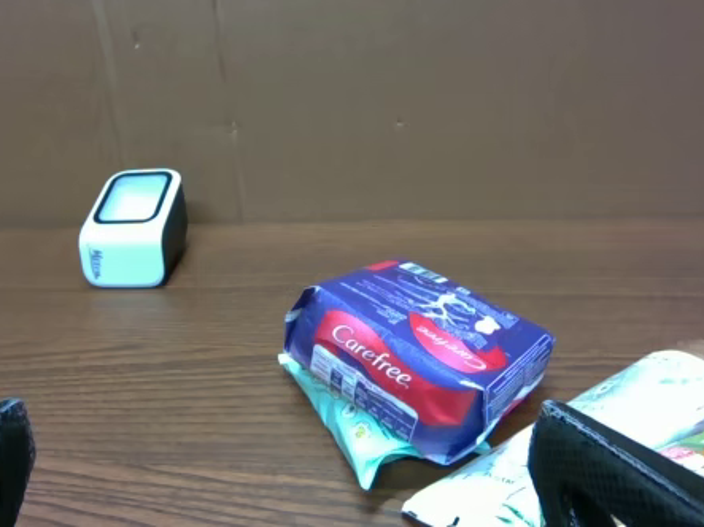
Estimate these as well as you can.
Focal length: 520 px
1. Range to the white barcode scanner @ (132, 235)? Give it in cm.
Approximately 51.0 cm.
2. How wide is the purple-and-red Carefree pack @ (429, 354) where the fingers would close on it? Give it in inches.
It measures about 4.7 in.
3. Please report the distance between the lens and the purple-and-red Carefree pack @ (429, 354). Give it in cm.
Depth: 27.1 cm.
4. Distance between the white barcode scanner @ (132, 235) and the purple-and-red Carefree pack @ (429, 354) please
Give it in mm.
Roughly 334 mm.
